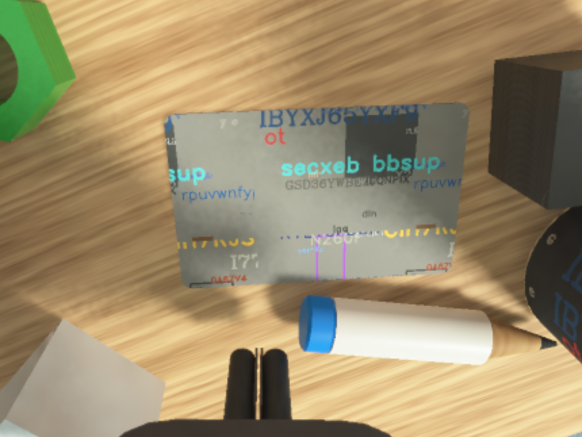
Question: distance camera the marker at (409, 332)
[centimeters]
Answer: 15.6 cm

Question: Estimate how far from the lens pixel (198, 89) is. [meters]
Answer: 0.140 m

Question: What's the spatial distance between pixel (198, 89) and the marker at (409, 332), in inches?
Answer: 3.7 in

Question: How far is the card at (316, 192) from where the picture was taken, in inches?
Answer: 6.0 in

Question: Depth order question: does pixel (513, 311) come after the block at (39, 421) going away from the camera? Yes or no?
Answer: yes

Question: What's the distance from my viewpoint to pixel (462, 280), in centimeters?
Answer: 17.0 cm

